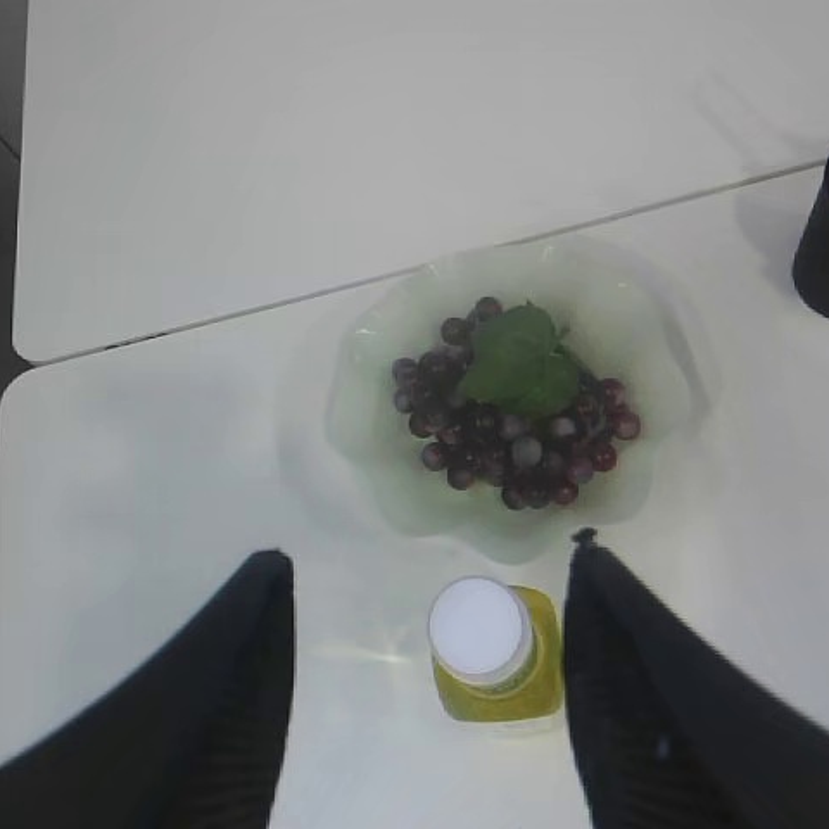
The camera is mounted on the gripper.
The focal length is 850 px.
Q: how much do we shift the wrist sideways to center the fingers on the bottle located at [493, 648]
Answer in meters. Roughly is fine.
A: right 0.03 meters
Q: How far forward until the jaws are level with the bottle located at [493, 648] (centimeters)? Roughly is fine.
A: 17 centimeters
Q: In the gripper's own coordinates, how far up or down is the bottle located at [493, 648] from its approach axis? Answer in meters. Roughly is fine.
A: down 0.14 meters
